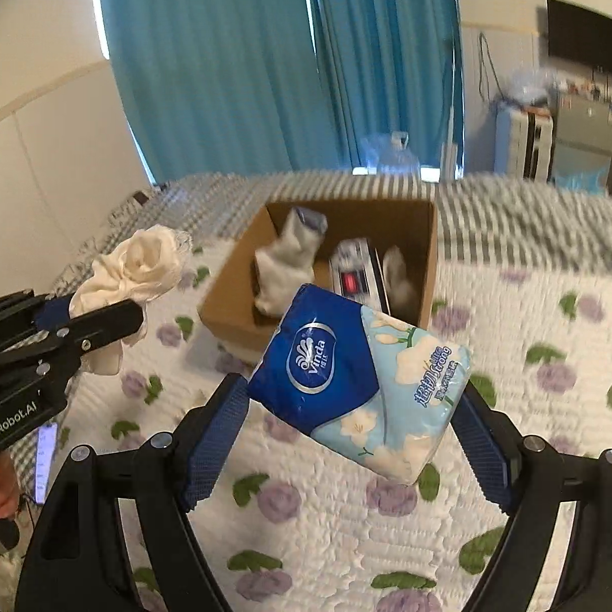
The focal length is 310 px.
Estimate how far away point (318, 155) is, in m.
1.83
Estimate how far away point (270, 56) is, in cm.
118.7
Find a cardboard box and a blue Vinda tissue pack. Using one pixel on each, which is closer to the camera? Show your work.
Cardboard box: at (406, 224), depth ~ 36.4 cm
Blue Vinda tissue pack: at (367, 383), depth ~ 10.0 cm
Comparison: 10.0 < 36.4
Closer: blue Vinda tissue pack
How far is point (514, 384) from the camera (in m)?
0.28
